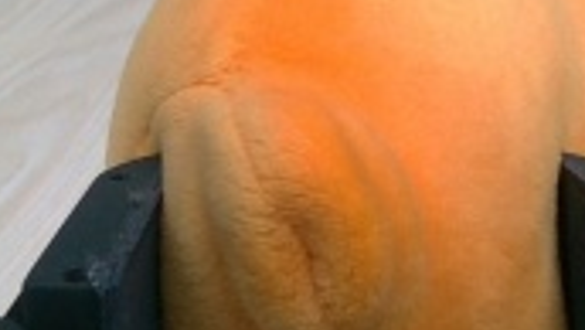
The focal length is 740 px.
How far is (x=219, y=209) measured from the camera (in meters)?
0.082

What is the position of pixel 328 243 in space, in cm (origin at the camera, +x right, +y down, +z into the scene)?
(0.4, 0.8, 8.0)

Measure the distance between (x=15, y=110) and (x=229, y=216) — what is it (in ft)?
0.593

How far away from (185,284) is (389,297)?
0.024 meters

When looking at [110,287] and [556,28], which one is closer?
[110,287]

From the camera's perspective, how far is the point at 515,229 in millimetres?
86

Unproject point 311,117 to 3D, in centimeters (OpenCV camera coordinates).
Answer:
(0.2, -0.5, 8.2)

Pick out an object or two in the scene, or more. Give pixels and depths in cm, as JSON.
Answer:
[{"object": "orange plush", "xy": [426, 141], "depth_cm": 8.3}]

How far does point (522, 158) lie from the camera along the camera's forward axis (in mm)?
86

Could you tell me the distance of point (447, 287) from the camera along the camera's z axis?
8.3 cm

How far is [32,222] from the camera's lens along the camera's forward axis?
20.8cm

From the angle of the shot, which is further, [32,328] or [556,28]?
[556,28]

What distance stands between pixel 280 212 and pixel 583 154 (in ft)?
0.136

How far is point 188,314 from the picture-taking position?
3.46 inches

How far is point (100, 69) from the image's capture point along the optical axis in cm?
25.4

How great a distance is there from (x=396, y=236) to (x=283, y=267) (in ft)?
0.042

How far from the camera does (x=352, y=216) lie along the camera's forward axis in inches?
3.15
